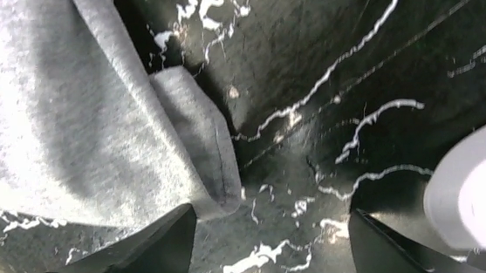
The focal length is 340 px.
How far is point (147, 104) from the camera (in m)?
0.13
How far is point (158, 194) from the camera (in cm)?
15.1
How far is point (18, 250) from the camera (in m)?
0.23
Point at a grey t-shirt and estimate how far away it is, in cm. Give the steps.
Location: (99, 143)
Opposite edges: (115, 9), (115, 225)
Apparent span = 225 - 9 = 216 px
True span ~ 9.2 cm
Depth = focal length * true span / apparent span = 340 * 9.2 / 216 = 14.5 cm
